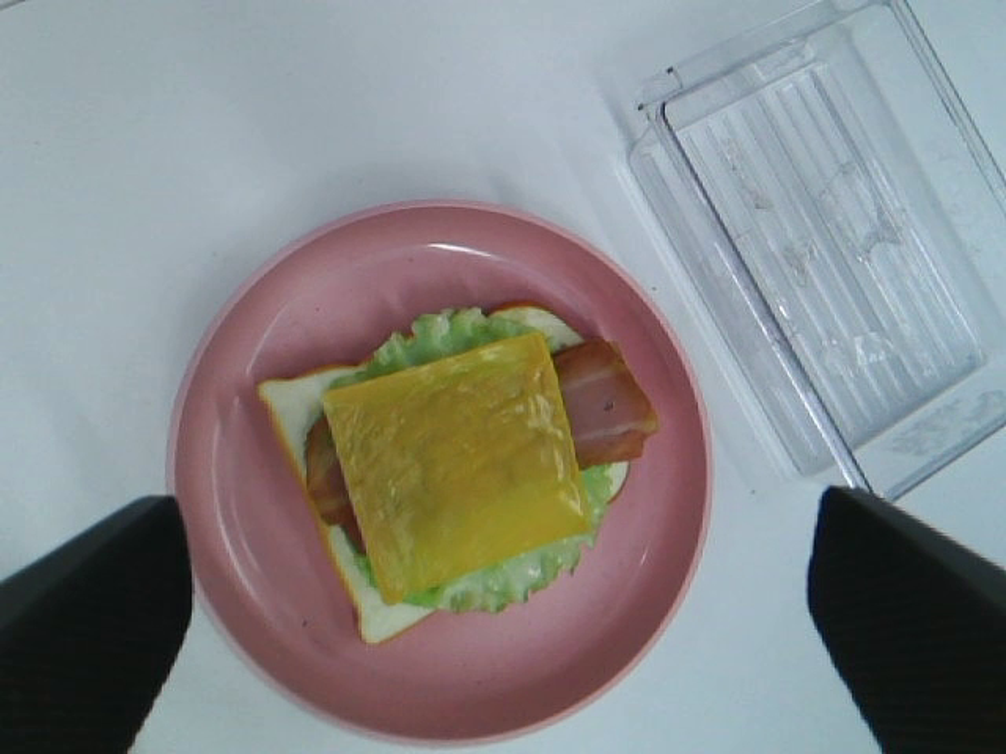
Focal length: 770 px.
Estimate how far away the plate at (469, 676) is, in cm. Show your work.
Actual span: about 20.7 cm
Opposite edges: (168, 472), (708, 472)
Span in pixels = 708 - 168 = 540 px
Distance = focal length * actual span / span in pixels = 770 * 20.7 / 540 = 29.5 cm
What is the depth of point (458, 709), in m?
0.30
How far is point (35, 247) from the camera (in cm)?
30.3
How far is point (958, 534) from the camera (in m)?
0.37
